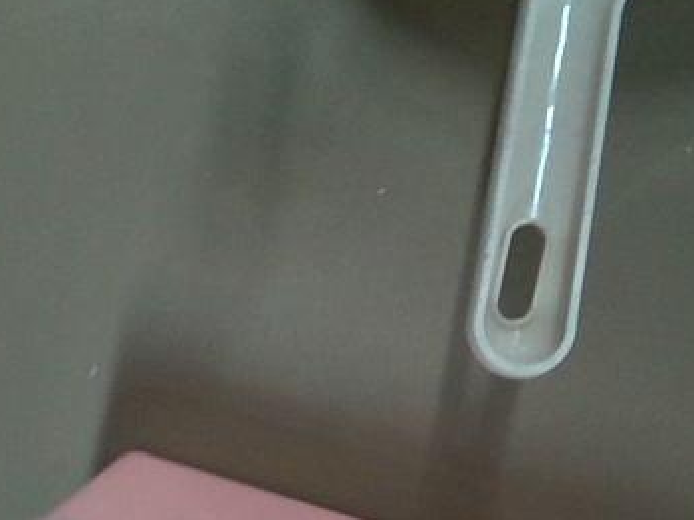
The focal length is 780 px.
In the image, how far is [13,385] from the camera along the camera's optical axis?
0.331 meters

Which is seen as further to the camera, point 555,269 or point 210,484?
point 210,484

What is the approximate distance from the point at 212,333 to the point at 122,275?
4.5cm

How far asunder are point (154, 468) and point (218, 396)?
41 millimetres

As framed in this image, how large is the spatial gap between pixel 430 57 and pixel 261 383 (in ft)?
0.489

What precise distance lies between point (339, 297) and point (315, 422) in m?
0.055

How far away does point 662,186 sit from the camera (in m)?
0.320

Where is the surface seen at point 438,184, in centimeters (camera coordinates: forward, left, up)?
(32.0, -3.6, 2.9)

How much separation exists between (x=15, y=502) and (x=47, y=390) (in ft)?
0.187

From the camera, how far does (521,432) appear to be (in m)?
0.330

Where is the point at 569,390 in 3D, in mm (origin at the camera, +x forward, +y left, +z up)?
(329, -93, -55)

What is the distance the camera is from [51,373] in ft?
1.085

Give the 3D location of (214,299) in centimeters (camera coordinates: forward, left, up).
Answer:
(32.6, 5.6, -1.7)

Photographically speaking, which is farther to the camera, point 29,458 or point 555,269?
point 29,458

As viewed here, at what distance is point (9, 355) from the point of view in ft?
1.084

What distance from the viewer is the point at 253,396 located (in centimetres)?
33.0

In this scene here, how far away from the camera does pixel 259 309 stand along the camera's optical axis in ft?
1.072

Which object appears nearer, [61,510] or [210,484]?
[61,510]

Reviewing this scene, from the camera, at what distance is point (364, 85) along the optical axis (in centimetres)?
31.7

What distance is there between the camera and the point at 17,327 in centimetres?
32.9

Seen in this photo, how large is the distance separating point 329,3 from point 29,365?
0.196 m
